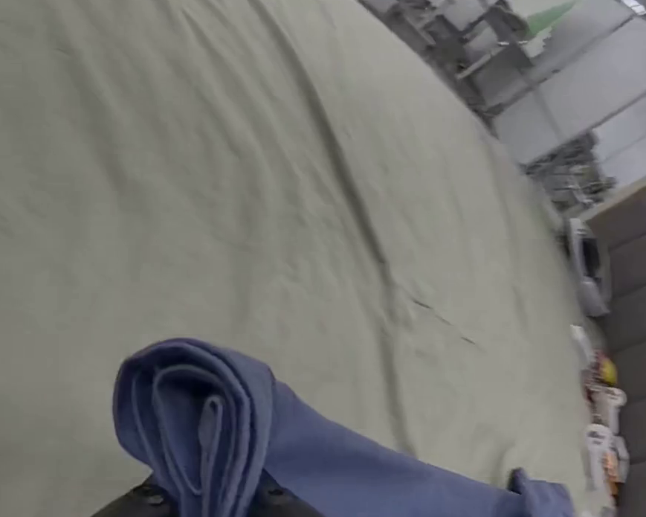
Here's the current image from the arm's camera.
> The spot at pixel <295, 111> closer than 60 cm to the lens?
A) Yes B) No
A)
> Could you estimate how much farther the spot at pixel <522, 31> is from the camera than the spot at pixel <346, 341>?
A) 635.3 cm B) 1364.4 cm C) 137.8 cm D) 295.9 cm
D)
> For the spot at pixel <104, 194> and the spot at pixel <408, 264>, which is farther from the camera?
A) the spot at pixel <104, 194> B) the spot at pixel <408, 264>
B)
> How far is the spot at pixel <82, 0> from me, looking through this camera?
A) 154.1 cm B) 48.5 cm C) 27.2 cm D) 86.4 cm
C)
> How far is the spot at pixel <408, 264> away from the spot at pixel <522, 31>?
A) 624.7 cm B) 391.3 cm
B)
